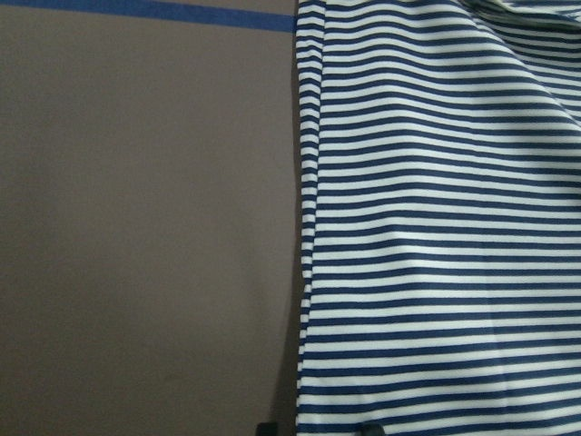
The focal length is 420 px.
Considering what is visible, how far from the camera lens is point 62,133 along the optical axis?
0.605 ft

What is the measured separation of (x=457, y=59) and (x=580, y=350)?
0.15m

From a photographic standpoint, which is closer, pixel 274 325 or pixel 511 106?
pixel 274 325

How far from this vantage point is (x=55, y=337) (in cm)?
16.5

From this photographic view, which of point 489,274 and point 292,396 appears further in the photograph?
point 489,274

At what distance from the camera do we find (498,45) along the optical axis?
21.3 centimetres

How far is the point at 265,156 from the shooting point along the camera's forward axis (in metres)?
0.20

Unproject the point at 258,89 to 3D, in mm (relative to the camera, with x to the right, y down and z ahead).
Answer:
(-16, -63, 203)

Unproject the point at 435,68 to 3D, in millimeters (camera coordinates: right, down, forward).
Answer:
(75, -78, 218)

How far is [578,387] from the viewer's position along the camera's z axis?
0.627 feet

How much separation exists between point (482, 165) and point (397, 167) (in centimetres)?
4.6

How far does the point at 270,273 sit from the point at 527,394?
4.97 inches

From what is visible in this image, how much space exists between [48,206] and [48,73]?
0.206 feet

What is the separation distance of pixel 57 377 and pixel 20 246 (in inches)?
2.15

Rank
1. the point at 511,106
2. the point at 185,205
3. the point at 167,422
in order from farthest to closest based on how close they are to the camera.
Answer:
1. the point at 511,106
2. the point at 185,205
3. the point at 167,422

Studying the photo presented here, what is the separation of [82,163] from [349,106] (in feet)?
0.41

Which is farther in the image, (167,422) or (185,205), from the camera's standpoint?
(185,205)

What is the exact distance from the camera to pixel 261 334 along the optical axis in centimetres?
17.7

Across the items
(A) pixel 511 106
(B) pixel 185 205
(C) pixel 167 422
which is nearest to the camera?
(C) pixel 167 422

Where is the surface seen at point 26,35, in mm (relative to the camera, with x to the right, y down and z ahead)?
(-121, -85, 192)

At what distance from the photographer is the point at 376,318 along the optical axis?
7.12 inches

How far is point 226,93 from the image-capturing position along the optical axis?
20.1 cm

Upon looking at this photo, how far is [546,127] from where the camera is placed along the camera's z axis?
20.9cm
